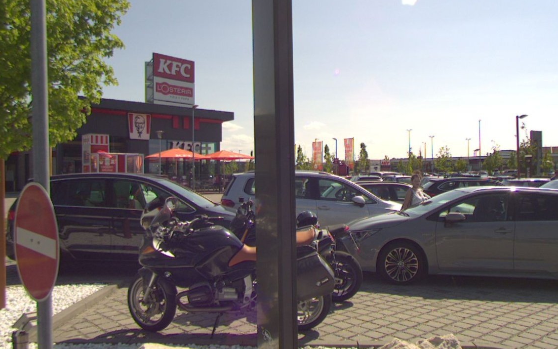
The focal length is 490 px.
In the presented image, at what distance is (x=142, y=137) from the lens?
38.5 metres

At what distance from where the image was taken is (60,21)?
294 cm

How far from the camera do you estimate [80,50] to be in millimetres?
3423

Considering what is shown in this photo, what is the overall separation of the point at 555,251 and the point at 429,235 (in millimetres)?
1742

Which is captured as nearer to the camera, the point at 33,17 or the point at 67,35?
the point at 33,17

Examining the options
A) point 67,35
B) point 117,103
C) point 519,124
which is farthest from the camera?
point 519,124

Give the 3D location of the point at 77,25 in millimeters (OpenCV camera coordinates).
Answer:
(-1341, -949, 3237)

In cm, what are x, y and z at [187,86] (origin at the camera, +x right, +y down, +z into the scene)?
(-1490, -1372, 7951)

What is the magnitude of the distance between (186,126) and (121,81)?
3796cm

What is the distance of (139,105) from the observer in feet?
121

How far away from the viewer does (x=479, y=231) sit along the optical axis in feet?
23.0

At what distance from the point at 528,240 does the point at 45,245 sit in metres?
7.10

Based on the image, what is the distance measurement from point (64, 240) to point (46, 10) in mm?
5525

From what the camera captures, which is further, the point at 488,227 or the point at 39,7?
the point at 488,227

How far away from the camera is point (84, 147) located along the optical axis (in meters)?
31.2

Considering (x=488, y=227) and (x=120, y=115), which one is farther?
(x=120, y=115)

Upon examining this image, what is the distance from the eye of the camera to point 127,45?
3554 millimetres

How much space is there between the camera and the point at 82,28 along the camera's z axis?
329 centimetres

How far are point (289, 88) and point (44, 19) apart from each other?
1562mm

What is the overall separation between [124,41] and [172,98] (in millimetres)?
76017

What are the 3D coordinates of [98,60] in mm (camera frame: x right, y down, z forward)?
(-1377, -838, 3720)

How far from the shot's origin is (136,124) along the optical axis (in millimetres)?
38014

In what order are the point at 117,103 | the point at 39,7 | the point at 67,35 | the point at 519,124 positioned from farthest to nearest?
1. the point at 519,124
2. the point at 117,103
3. the point at 67,35
4. the point at 39,7
